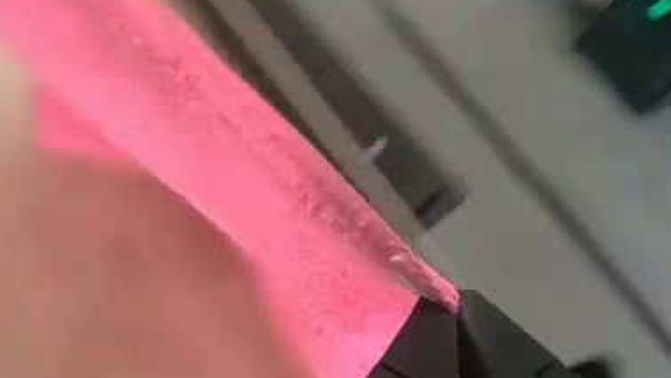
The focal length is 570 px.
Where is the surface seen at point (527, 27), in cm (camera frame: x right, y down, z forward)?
(82.5, -69.2, 242.3)

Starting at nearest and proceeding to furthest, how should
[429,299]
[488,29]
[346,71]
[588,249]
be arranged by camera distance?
[429,299] < [346,71] < [588,249] < [488,29]

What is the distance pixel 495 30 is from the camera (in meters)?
2.296

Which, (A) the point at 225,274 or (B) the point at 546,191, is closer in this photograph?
(A) the point at 225,274

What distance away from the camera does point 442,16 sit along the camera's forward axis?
2195 millimetres

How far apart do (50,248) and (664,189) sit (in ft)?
7.730

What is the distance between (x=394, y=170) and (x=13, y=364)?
0.608 m

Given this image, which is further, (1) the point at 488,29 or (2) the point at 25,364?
(1) the point at 488,29

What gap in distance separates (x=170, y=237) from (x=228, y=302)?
0.174 ft

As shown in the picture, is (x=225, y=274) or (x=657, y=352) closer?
(x=225, y=274)

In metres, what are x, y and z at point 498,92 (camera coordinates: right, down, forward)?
(0.601, -0.351, 2.071)

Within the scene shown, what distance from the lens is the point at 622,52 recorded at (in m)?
2.360

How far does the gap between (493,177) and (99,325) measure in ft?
5.297

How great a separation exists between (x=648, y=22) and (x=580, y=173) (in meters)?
0.800

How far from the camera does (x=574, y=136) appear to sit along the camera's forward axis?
210.9 centimetres

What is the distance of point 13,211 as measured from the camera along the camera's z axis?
1.074ft

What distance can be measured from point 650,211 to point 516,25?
944mm

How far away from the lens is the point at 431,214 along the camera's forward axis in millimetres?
817

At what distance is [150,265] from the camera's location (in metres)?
0.339

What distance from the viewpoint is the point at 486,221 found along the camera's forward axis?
167.4 centimetres

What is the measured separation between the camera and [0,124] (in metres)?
0.353

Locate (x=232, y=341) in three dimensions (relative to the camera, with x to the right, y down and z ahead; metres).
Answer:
(-0.059, 0.088, 0.332)

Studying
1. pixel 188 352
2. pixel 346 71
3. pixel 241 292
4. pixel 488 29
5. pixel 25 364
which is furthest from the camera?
pixel 488 29
